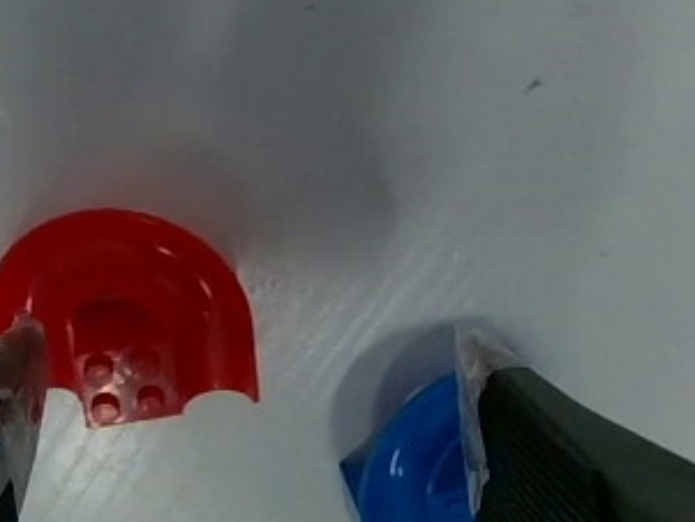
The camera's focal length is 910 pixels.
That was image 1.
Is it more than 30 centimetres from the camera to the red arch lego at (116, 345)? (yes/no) No.
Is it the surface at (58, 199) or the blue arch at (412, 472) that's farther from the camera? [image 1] The blue arch at (412, 472).
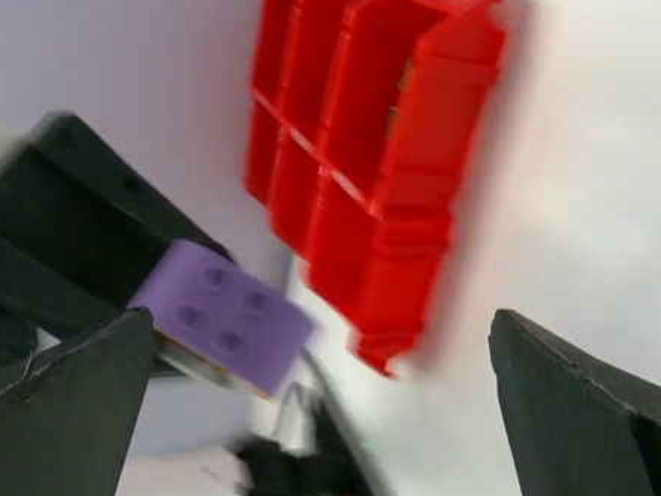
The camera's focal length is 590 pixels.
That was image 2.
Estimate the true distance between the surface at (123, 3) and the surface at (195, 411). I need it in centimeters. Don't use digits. Sixty-five centimetres.
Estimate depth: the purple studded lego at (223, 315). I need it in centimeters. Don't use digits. Twenty centimetres.
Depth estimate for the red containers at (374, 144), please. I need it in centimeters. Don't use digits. Fifty-five centimetres.
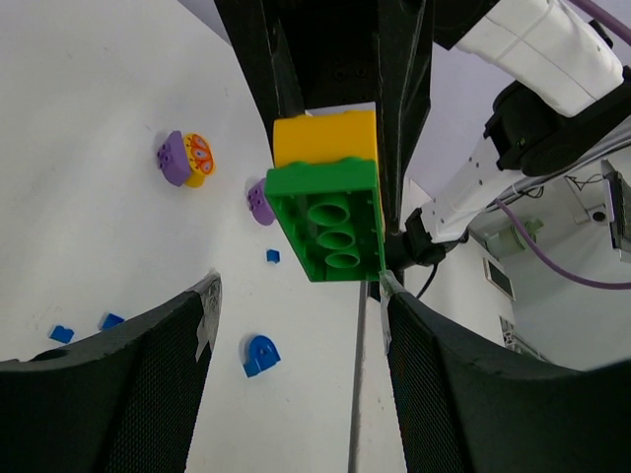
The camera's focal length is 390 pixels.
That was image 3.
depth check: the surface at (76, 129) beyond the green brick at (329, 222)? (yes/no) Yes.
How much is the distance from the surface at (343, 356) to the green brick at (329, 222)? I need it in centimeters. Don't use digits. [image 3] Forty-seven centimetres.
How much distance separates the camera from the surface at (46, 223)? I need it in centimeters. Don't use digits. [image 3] Thirty-six centimetres.
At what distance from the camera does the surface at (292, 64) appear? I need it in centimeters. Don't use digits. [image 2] Sixty-two centimetres.
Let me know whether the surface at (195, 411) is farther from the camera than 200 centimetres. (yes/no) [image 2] No.
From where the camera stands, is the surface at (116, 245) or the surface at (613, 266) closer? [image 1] The surface at (116, 245).
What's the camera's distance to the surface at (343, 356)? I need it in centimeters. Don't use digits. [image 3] Fifty-six centimetres.
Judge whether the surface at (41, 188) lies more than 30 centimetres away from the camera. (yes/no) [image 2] No.
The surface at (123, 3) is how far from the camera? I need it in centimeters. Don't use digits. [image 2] Sixty-five centimetres.
